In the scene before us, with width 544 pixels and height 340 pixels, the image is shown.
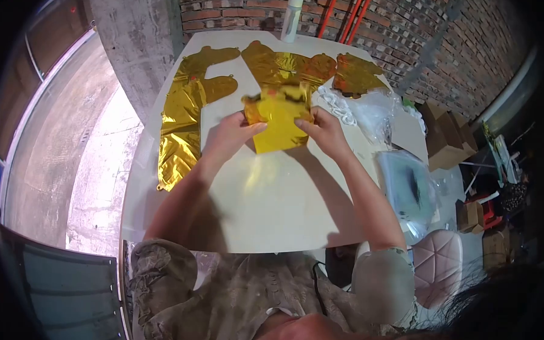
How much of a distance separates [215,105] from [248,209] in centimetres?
32.4

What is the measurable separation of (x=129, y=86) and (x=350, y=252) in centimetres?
177.3

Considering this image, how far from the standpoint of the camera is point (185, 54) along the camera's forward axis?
2.078 feet

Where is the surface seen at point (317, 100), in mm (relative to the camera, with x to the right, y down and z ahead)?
(153, -235, 583)

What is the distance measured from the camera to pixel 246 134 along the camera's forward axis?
0.367m

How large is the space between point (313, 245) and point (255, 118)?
305mm

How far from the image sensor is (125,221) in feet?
1.218

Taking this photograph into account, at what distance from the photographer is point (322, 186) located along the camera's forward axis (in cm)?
98.0

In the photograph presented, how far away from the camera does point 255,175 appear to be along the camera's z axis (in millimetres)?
443

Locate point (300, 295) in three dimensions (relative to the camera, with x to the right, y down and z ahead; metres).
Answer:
(0.050, 0.227, 0.279)

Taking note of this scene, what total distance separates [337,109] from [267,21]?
69.4 cm

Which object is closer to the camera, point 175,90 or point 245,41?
point 175,90

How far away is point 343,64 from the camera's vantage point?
707mm

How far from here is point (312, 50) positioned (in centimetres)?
71.8

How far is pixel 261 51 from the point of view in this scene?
26.49 inches

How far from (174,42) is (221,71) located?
491 mm

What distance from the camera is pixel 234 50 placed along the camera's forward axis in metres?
0.660

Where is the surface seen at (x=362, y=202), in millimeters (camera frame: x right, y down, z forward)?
(176, 64, 329)

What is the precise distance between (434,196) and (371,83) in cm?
53.7

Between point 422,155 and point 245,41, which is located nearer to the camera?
point 422,155
